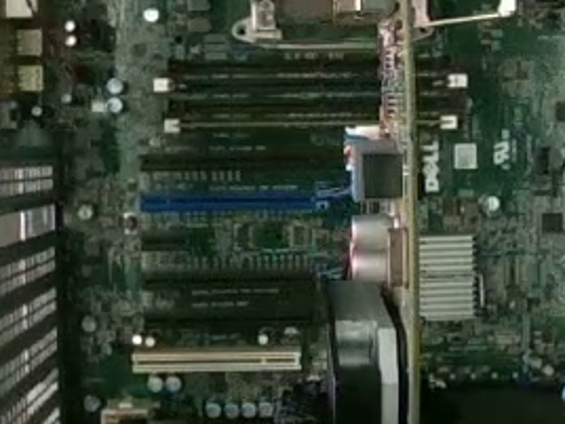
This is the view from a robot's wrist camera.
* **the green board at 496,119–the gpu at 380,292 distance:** 29.8cm
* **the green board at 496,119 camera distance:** 42.8cm
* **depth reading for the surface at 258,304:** 43.9cm
